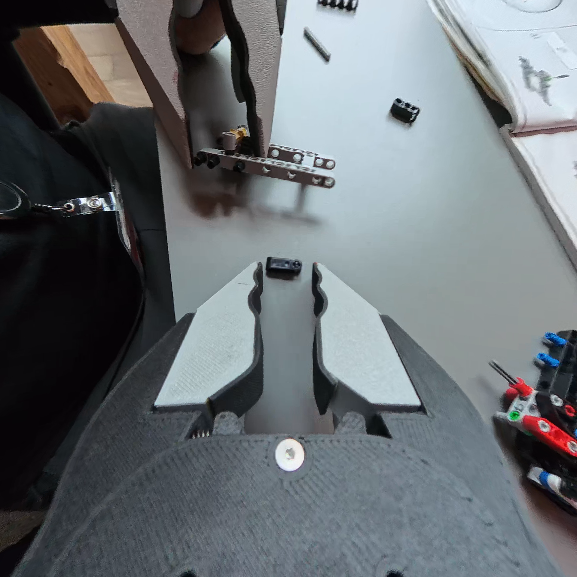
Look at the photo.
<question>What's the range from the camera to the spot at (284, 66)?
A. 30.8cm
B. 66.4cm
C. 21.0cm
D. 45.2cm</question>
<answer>C.</answer>
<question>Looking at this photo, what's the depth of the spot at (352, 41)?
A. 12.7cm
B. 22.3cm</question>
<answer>B.</answer>
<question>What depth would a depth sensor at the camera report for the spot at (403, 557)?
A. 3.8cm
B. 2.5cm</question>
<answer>A.</answer>
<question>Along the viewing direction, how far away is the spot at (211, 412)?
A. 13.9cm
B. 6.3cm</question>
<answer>B.</answer>
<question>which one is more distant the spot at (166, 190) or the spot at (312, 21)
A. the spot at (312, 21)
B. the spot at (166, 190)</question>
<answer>A.</answer>
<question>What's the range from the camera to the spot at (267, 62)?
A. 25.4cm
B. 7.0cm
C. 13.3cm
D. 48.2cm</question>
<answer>C.</answer>
